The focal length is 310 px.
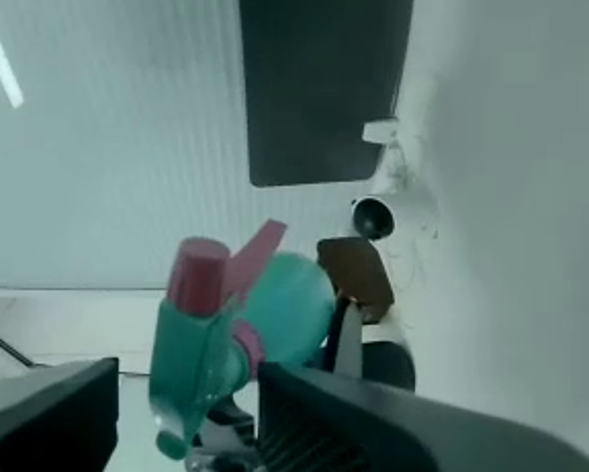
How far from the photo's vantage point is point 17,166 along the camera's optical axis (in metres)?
0.45

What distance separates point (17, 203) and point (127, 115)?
1.249ft

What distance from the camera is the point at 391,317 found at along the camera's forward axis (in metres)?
0.61

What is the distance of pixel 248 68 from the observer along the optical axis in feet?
1.32

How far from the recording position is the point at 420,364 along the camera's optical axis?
513 millimetres

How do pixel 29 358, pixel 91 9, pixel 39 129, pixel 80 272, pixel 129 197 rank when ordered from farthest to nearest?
pixel 29 358 > pixel 80 272 > pixel 129 197 > pixel 39 129 > pixel 91 9

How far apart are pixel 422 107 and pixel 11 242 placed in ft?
3.16

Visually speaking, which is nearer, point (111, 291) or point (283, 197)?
point (283, 197)

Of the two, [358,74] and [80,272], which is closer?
[358,74]

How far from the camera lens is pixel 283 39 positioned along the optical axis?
0.39 meters

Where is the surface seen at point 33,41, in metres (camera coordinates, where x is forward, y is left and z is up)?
(0.309, 0.384, 0.315)

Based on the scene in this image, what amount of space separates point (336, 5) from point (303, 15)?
47mm

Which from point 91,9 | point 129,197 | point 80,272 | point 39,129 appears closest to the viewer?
point 91,9

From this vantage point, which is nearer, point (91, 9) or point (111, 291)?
point (91, 9)

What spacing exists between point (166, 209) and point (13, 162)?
353 mm

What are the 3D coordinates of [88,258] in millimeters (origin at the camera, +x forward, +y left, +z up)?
(683, 528, -69)

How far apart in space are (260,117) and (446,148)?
267 mm

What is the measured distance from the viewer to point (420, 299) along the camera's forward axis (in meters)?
0.52

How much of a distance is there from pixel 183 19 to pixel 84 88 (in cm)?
20.4

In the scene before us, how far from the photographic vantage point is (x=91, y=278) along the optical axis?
745mm

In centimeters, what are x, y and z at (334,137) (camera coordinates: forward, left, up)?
(52.2, -7.1, 16.2)

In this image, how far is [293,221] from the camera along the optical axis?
2.289 feet

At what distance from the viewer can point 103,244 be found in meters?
0.66
